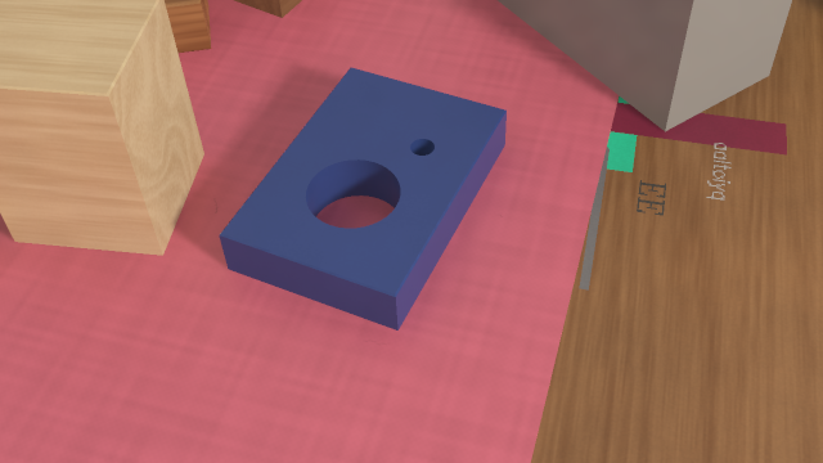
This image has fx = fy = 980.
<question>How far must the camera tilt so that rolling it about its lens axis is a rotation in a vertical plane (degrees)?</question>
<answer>48 deg</answer>
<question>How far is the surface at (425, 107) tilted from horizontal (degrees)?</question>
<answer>0 deg</answer>
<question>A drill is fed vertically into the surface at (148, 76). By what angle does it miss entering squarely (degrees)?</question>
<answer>90 deg</answer>
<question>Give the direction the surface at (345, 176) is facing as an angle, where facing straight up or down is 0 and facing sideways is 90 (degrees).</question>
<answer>90 deg</answer>
